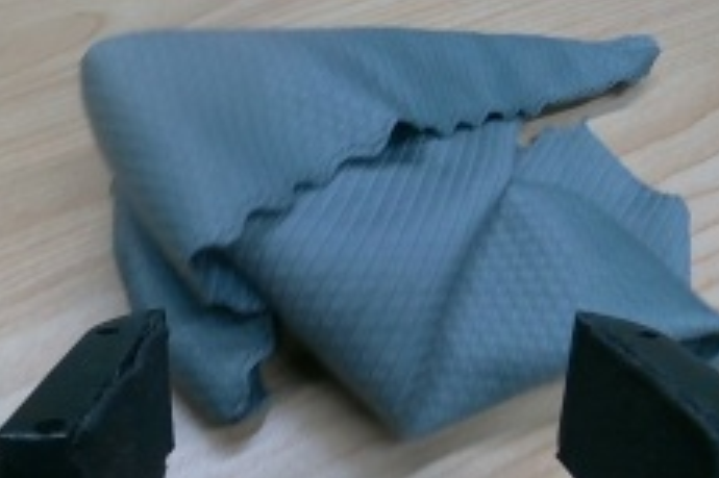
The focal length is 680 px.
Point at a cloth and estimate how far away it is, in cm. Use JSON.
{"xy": [392, 229], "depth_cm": 12.8}
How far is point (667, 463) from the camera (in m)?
0.073
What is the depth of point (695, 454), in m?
0.069
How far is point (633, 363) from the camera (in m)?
0.080
